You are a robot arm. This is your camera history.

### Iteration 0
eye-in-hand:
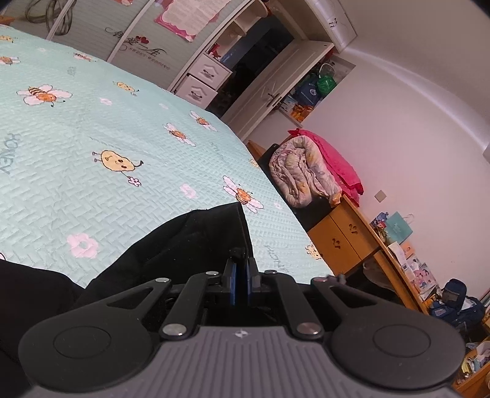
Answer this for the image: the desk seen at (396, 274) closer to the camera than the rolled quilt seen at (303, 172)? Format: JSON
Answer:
{"answer": true}
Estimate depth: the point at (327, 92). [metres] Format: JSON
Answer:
{"answer_m": 2.34}
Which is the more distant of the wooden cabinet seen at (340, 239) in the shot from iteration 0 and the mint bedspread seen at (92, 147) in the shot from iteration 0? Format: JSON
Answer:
{"answer": "wooden cabinet"}

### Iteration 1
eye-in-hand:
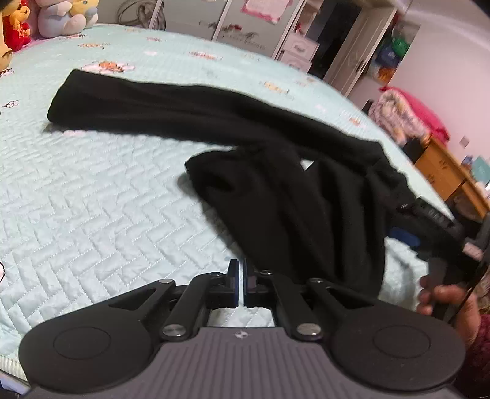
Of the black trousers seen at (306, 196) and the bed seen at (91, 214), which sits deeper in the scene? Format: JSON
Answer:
{"answer": "black trousers"}
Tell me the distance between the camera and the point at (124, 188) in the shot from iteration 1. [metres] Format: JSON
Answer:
{"answer_m": 0.23}

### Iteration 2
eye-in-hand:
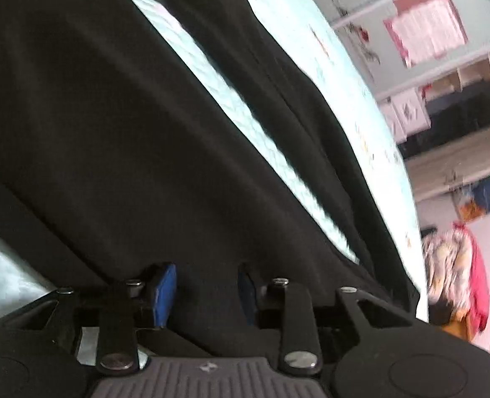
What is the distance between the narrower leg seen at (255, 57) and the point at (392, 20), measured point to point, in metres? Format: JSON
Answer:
{"answer_m": 2.33}

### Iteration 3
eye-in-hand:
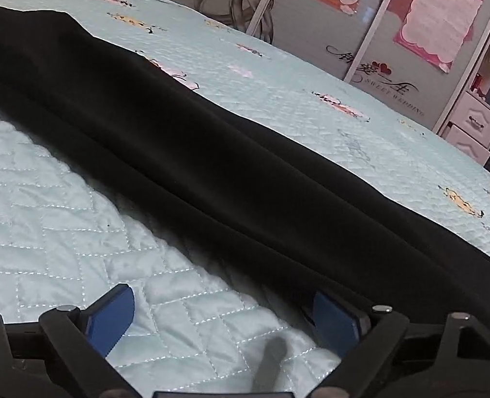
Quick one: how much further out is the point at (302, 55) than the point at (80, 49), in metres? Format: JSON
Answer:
{"answer_m": 1.97}
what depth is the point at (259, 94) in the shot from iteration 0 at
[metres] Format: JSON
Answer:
{"answer_m": 2.75}

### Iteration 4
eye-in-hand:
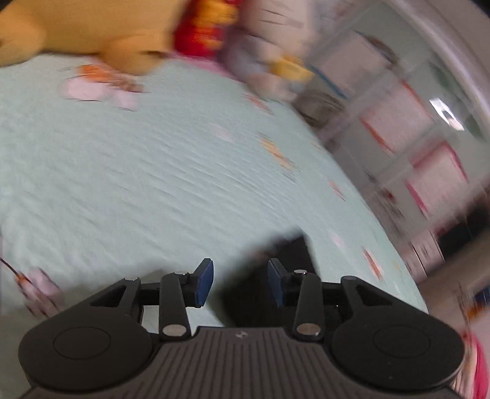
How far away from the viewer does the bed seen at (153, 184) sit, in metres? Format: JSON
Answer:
{"answer_m": 0.26}

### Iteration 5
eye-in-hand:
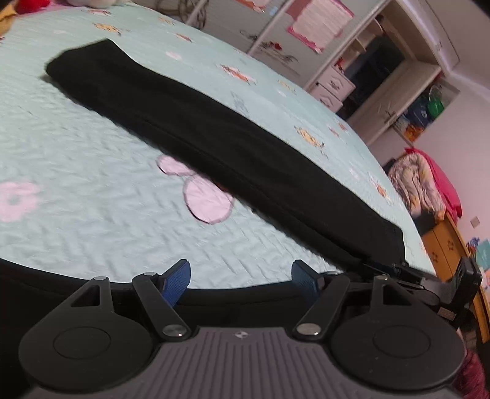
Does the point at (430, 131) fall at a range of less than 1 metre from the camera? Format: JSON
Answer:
{"answer": false}
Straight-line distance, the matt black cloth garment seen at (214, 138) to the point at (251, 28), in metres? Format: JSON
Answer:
{"answer_m": 2.15}
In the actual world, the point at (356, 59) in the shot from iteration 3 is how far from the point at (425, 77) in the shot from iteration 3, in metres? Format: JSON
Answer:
{"answer_m": 0.48}
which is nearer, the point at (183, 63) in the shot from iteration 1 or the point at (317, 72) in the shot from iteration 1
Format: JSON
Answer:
{"answer": "point at (183, 63) in the shot from iteration 1"}
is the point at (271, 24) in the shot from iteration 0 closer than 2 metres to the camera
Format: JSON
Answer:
{"answer": false}
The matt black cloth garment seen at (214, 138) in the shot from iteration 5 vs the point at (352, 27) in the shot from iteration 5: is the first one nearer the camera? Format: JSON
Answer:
{"answer": true}
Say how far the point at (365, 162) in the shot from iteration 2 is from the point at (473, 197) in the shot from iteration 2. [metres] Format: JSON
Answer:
{"answer_m": 2.79}
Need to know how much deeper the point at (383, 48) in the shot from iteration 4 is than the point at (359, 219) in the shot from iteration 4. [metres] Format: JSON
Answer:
{"answer_m": 0.58}
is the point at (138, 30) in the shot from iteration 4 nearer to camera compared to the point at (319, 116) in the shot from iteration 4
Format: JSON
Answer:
{"answer": true}
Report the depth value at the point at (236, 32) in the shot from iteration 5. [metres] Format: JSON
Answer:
{"answer_m": 1.76}
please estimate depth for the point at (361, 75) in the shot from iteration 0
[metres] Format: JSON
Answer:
{"answer_m": 2.04}
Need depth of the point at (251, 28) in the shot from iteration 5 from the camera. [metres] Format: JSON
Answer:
{"answer_m": 1.72}
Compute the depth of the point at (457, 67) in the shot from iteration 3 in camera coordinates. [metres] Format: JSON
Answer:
{"answer_m": 1.97}
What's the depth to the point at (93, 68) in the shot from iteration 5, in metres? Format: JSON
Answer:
{"answer_m": 0.26}
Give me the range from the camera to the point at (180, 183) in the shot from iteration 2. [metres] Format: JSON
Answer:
{"answer_m": 0.18}
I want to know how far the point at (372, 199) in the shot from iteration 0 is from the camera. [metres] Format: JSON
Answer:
{"answer_m": 1.82}
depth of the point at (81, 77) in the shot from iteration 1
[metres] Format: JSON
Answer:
{"answer_m": 0.27}
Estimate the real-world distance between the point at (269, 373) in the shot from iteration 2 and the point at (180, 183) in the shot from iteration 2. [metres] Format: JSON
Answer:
{"answer_m": 0.13}
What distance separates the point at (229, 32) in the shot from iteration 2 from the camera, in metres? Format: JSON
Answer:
{"answer_m": 0.31}
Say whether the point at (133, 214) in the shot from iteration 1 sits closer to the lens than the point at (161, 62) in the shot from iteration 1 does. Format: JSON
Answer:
{"answer": true}
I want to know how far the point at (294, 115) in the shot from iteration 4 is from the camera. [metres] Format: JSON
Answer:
{"answer_m": 1.23}
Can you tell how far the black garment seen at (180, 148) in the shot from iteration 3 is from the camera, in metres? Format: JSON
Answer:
{"answer_m": 0.22}
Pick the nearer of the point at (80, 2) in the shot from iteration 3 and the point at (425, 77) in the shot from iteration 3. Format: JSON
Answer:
{"answer": "point at (80, 2) in the shot from iteration 3"}
